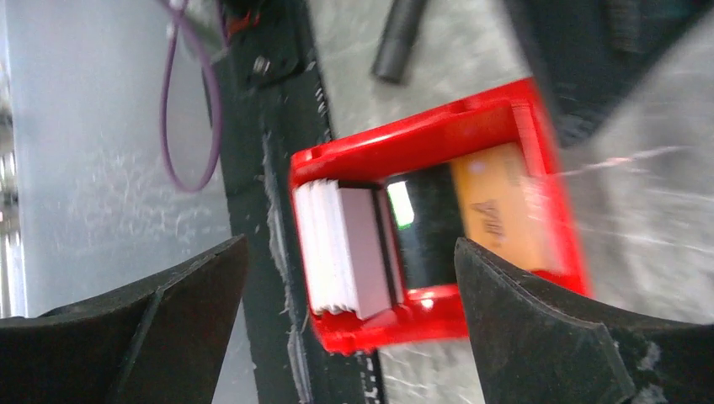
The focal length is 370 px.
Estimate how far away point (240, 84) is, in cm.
34.9
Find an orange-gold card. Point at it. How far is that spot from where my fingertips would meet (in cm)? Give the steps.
Where the fingertips would meet: at (349, 246), depth: about 14.9 cm
Orange-gold card: at (489, 172), depth: about 25.0 cm
Forward = object depth - fingertip depth = 25.0 - 14.9 = 10.1 cm
Right of the fingertips: about 9.2 cm
Down from the fingertips: about -3.7 cm
Distance = sqrt(forward^2 + right^2 + down^2) = sqrt(10.1^2 + 9.2^2 + (-3.7)^2) = 14.2 cm
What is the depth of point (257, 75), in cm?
33.8
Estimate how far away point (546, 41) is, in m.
0.106
